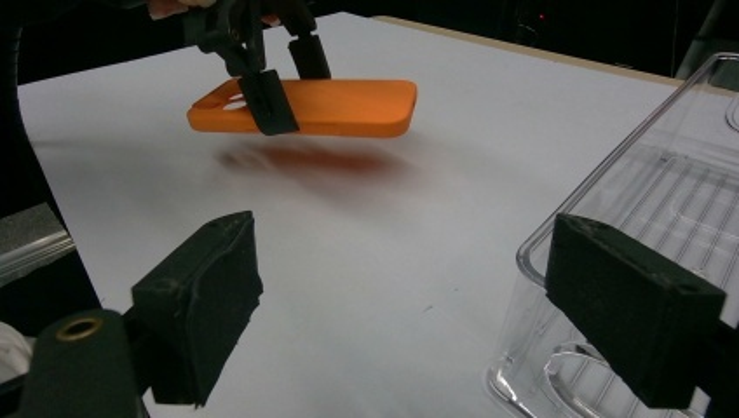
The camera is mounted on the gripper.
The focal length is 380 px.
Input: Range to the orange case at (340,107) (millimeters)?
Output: ~246 millimeters
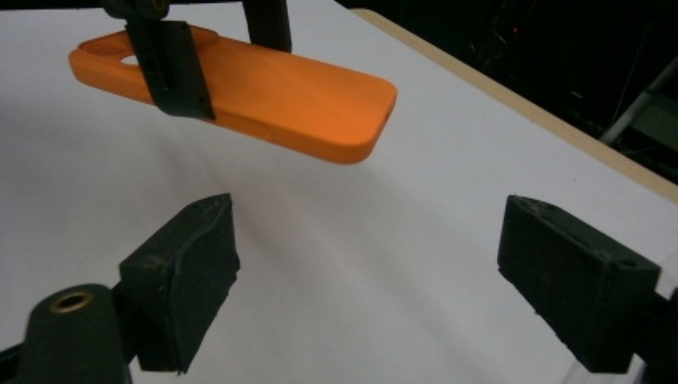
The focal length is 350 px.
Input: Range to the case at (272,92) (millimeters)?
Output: ~158 millimeters
